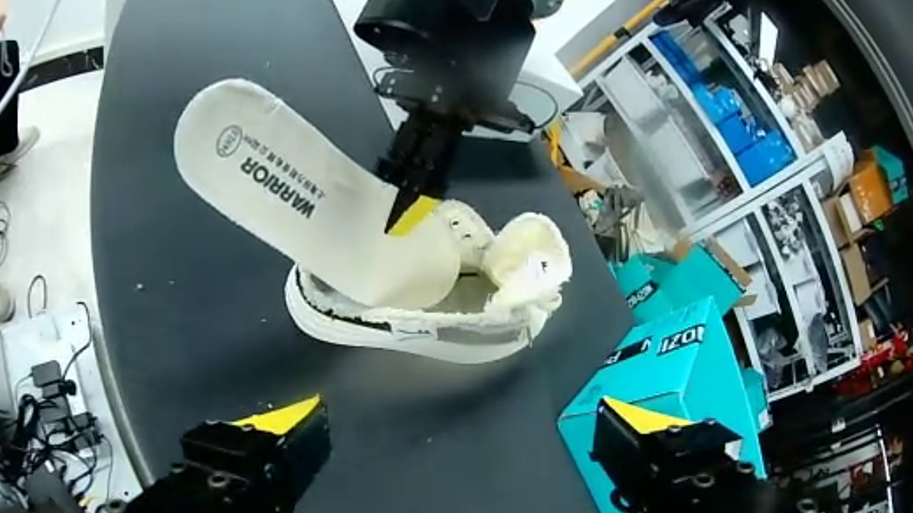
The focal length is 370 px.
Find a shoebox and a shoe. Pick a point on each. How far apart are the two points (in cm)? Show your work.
Shoebox: pixel (671, 368), depth ≈ 34.1 cm
Shoe: pixel (527, 269), depth ≈ 30.5 cm
Offset in the image plane ≈ 19.7 cm
Depth offset = 34.1 - 30.5 = 3.6 cm
Straight-line distance = √(offset in the image plane² + depth offset²) = √(19.7² + 3.6²) = 20.0 cm
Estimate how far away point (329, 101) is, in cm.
38.5
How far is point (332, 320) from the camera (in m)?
0.25
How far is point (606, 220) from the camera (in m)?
1.72
